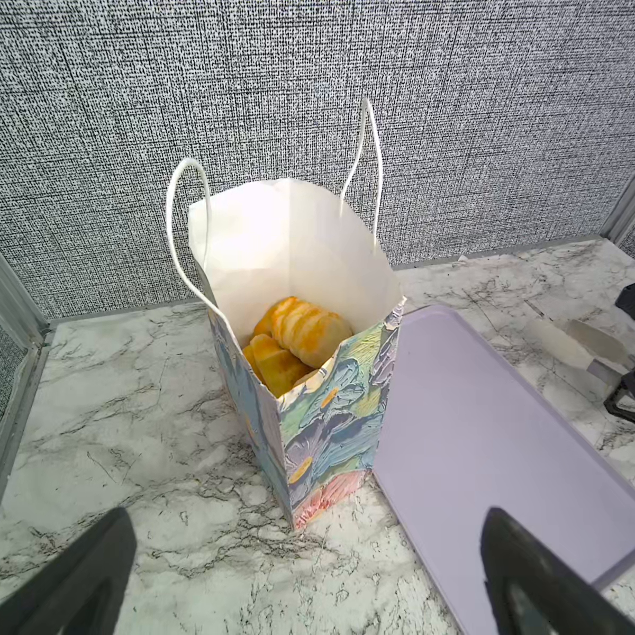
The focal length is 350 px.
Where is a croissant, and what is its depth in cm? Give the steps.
Location: (307, 329)
Opposite edges: (289, 350), (322, 308)
Span in pixels = sqrt((322 - 289)^2 + (350 - 308)^2) = 53 px
Physical span ≈ 5.7 cm
Distance from the camera = focal length * physical span / span in pixels = 350 * 5.7 / 53 = 37.6 cm
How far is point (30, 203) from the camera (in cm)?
50.4
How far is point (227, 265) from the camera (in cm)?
38.0
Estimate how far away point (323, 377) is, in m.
0.22
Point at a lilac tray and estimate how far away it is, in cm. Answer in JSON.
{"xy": [480, 446], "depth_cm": 45.2}
